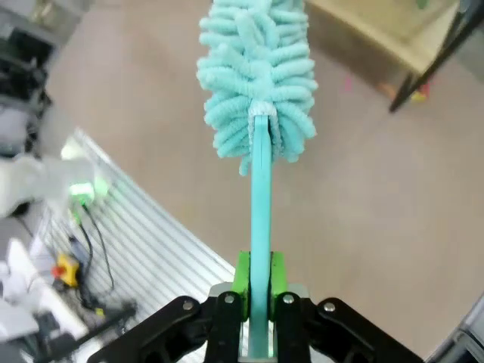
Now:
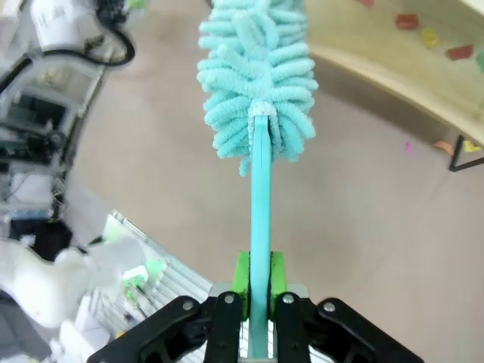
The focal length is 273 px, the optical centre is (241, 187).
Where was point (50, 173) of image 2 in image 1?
[27, 110]
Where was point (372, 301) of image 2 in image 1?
[297, 230]
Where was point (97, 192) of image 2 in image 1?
[61, 107]
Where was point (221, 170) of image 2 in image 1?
[171, 87]
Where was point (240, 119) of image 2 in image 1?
moved
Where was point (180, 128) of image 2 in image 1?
[143, 50]
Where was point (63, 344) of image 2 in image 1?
[11, 266]
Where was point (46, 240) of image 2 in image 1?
hidden
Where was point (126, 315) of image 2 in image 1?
[71, 238]
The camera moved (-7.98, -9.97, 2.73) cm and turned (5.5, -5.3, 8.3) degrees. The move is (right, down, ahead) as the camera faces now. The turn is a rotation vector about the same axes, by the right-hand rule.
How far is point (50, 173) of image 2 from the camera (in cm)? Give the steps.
Same point in image 1: (27, 110)
Lens distortion: too large to triangulate
Depth ≈ 182.5 cm
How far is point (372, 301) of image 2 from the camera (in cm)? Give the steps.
Same point in image 1: (297, 230)
Lens distortion: too large to triangulate
Depth ≈ 41.3 cm
